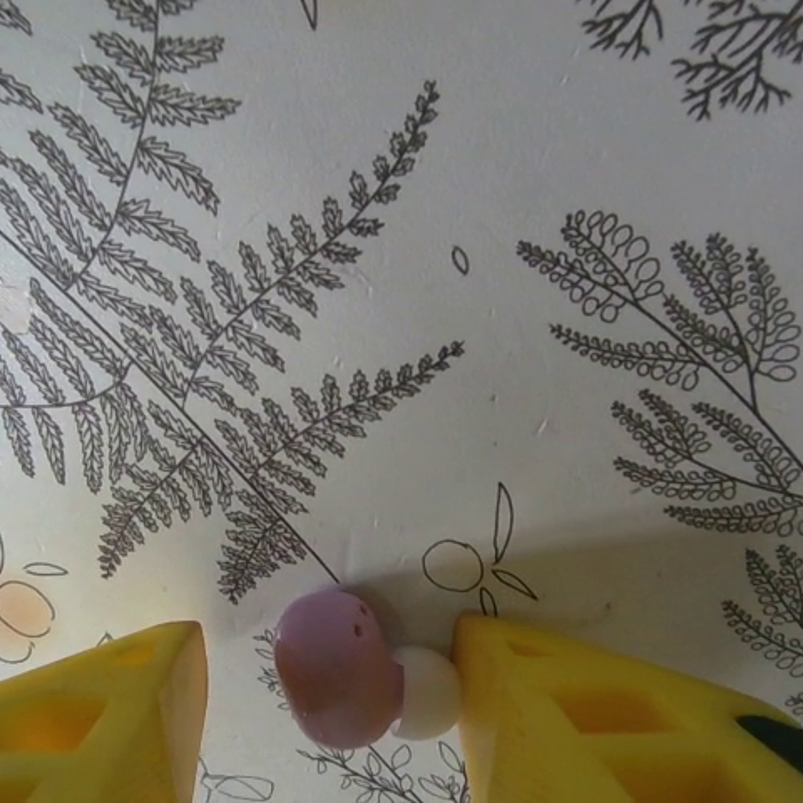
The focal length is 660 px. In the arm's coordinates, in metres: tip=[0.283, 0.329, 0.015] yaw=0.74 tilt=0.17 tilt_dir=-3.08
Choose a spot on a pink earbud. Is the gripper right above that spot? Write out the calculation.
Pink earbud: at (332, 666)
Spot straight below the gripper: (331, 649)
Offset right in the picture ≈ 0.002 m
Offset up in the picture ≈ 0.005 m, ignoring height (the point only appears below the landing spot because of the viewpoint)
Picture right, in the arm's axes = (cos(yaw), sin(yaw)) = (cos(0.74), sin(0.74)) = (0.738, 0.674)
Picture up, in the arm's axes = (-sin(yaw), cos(yaw)) = (-0.674, 0.738)
Move = offset right * picture right + offset up * picture up = 0.002 * (0.738, 0.674) + 0.005 * (-0.674, 0.738) = (-0.002, 0.005) m
Target = tip + move = (0.283, 0.329) + (-0.002, 0.005) = (0.281, 0.334) m
Length of the move = sqrt((-0.002)^2 + 0.005^2) = 0.005 m
Lined up (within 0.02 m)? 0.005 < 0.02, so yes
